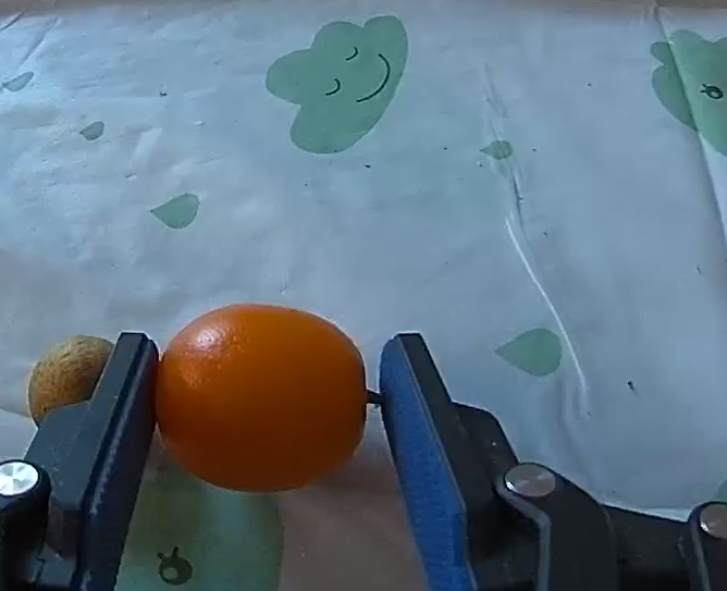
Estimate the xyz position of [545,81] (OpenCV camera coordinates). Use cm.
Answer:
(5.9, -6.5, 19.7)

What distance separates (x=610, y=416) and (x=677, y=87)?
11.6cm

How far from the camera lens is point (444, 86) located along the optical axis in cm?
20.0

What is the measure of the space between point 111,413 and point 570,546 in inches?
2.60

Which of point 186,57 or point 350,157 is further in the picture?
point 186,57

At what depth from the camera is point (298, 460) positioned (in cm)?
11.2

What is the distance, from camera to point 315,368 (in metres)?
0.113

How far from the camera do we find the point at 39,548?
71 millimetres

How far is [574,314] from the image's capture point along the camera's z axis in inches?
5.89

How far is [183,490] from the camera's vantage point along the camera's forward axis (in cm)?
13.5

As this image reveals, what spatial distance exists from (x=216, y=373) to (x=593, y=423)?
0.258 feet

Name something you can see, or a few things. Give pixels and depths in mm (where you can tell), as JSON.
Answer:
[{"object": "orange", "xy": [260, 397], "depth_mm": 109}, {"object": "small brown fruit", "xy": [65, 377]}]

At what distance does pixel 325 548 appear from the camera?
0.126 metres

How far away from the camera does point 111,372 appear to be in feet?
0.342

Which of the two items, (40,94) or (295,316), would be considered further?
(40,94)

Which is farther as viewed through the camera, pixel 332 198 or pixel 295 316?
pixel 332 198

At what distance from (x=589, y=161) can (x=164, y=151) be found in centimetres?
12.5

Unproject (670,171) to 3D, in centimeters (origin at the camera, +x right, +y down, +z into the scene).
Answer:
(8.7, -3.1, 17.1)
